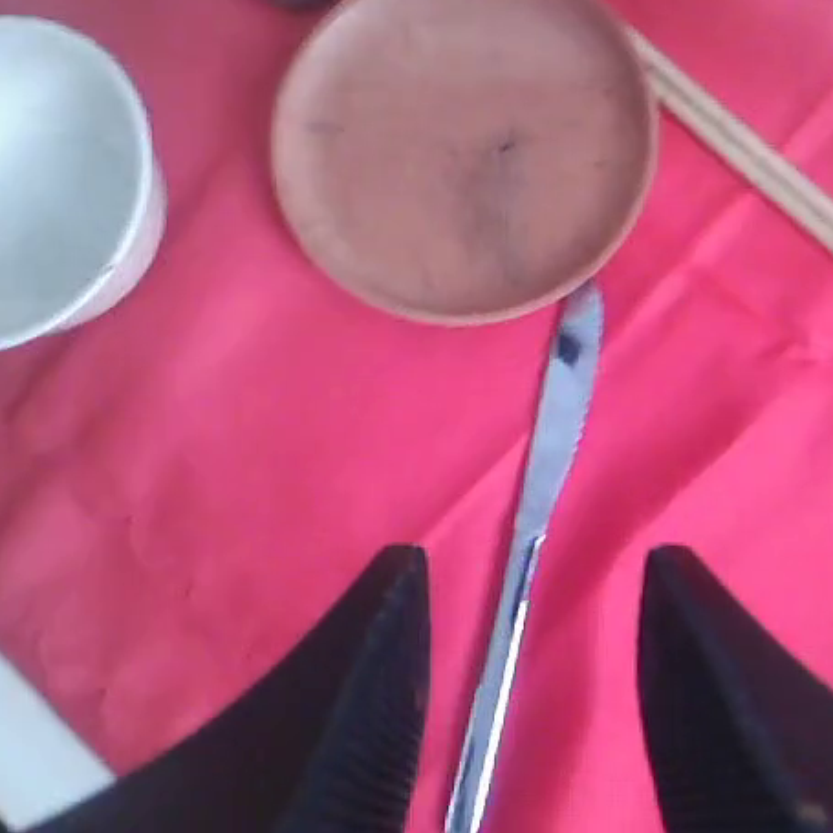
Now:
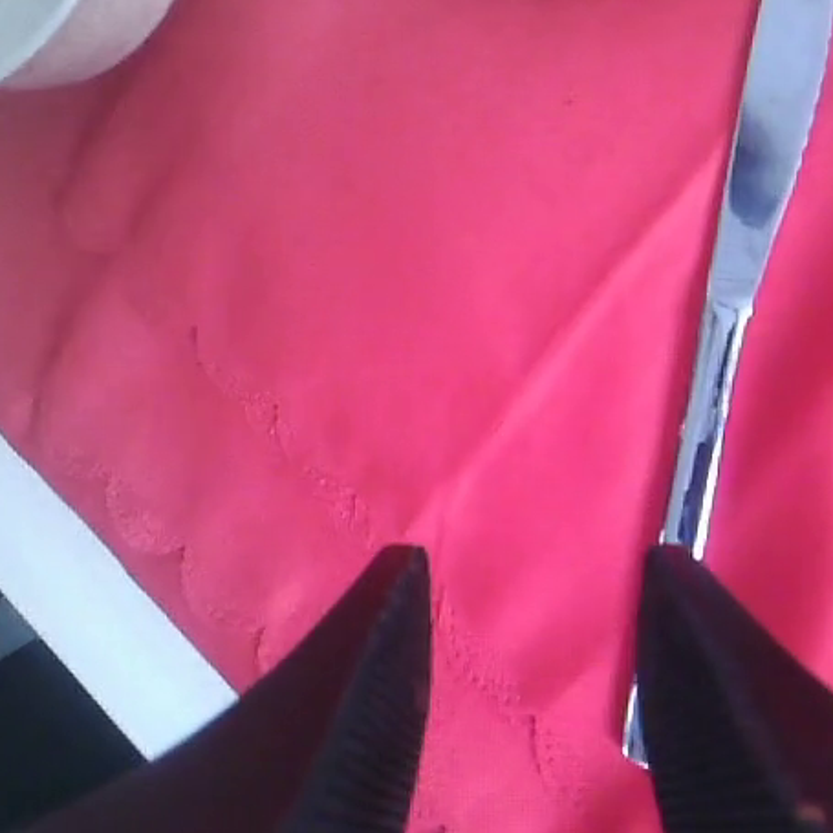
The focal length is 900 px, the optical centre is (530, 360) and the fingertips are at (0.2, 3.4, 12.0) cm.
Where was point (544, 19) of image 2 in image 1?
[413, 343]
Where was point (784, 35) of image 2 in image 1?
[566, 373]
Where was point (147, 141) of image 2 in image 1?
[99, 379]
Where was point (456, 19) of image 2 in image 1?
[353, 331]
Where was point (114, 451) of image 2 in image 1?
[46, 611]
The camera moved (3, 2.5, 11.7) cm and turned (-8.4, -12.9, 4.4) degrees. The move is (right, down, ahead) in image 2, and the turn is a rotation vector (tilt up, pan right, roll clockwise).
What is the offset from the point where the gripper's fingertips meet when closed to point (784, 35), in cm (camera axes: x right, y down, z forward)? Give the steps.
Same point in image 1: (566, 373)
Lens distortion: small
Without the rotation = (566, 373) rotated by (8.4, 12.9, -4.4) degrees = (772, 227)
Parallax in y = 227 − 35 = 192 px
Pixels from centre = 227 − 360 = -133 px
Depth = (focal length × move down − pixels from centre × move ahead) / parallax = (900 × 2.5 − (-133) × 11.7) / 192 = (2250 − (-1556.1)) / 192 = 3806.1 / 192 = 19.8 cm
Right of the camera = (x − centre x) × depth / focal length = (784 − 530) × 19.8 / 900 = 5.6 cm
Down from the camera = (y − centre y) × depth / focal length = (35 − 360) × 19.8 / 900 = -7.2 cm
From the fingertips = (right, down, depth) − fingertips = (5.6, -7.2, 19.8) − (0.2, 3.4, 12.0) = (5.4, -10.6, 7.8) cm
Between the fingers? no
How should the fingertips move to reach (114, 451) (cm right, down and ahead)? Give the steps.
Same point in image 1: (46, 611)
Lens distortion: small
Without the rotation = (46, 611) rotated by (8.4, 12.9, -4.4) degrees = (306, 483)
Parallax in x = 306 − 114 = 192 px
Pixels from centre = 306 − 530 = -224 px
Depth = (focal length × move right − pixels from centre × move ahead) / parallax = (900 × 3 − (-224) × 11.7) / 192 = (2700 − (-2620.8)) / 192 = 5320.8 / 192 = 27.7 cm
Right of the camera = (x − centre x) × depth / focal length = (114 − 530) × 27.7 / 900 = -12.8 cm
Down from the camera = (y − centre y) × depth / focal length = (451 − 360) × 27.7 / 900 = 2.8 cm
From the fingertips = (right, down, depth) − fingertips = (-12.8, 2.8, 27.7) − (0.2, 3.4, 12.0) = (-13.0, -0.6, 15.7) cm
Between the fingers? no
